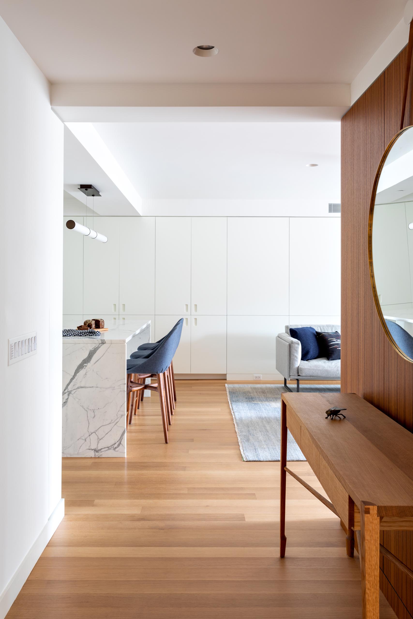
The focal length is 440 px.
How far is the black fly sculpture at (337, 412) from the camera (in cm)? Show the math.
Edge pixels: (325, 416), (345, 416)
Actual size: about 7.9 cm
Size in pixels = 345 - 325 = 20 px
Distance = focal length * actual size / size in pixels = 440 * 7.9 / 20 = 173.8 cm
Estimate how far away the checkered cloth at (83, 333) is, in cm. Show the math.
Edge pixels: (62, 333), (100, 333)
Actual size: about 31.2 cm
Size in pixels = 100 - 62 = 38 px
Distance = focal length * actual size / size in pixels = 440 * 31.2 / 38 = 361.3 cm
